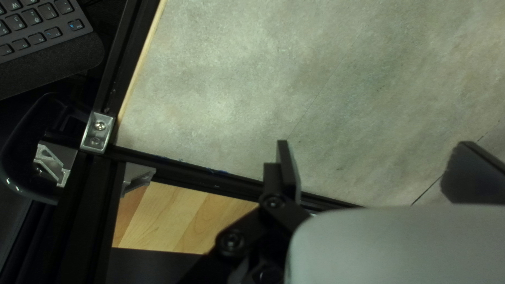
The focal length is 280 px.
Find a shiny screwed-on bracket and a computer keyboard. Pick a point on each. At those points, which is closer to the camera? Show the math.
Shiny screwed-on bracket: pixel (97, 132), depth ~ 24.9 cm
Computer keyboard: pixel (34, 21), depth ~ 32.6 cm
Compare the depths: 24.9 < 32.6
Answer: shiny screwed-on bracket
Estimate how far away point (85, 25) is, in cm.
33.8
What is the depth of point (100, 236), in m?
0.195
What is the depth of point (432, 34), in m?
0.293
